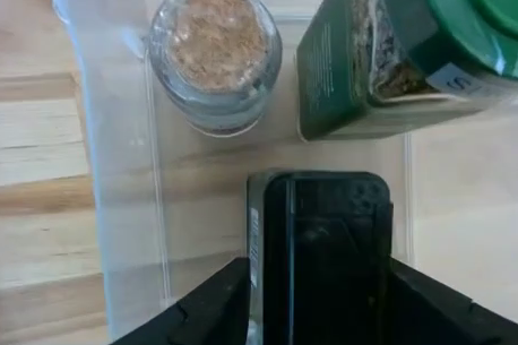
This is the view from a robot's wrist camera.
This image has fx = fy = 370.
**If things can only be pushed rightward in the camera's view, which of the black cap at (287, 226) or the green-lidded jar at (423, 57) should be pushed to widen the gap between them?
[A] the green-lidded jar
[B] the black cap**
[A] the green-lidded jar

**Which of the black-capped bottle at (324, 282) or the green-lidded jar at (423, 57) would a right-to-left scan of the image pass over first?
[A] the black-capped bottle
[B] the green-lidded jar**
[B] the green-lidded jar

